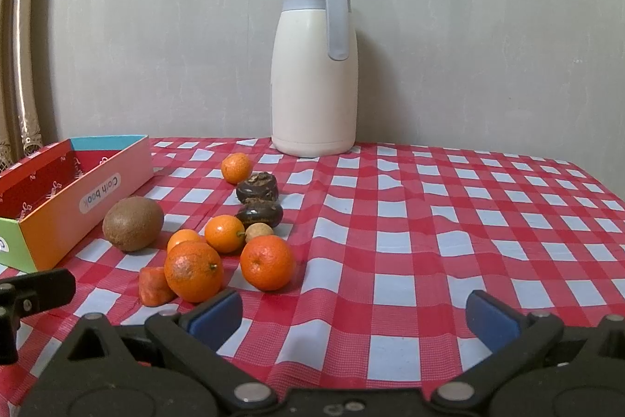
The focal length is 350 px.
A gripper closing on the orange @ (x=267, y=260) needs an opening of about 3.7 centimeters.
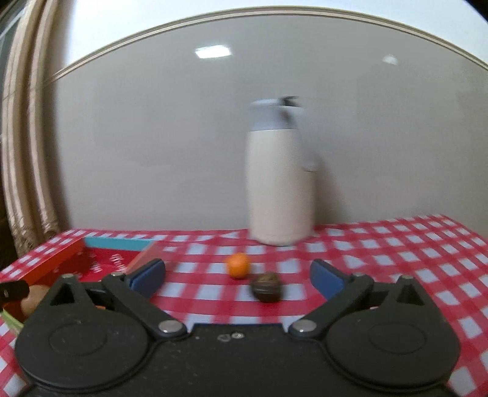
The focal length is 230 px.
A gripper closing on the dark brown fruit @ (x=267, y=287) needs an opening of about 3.8 centimeters.
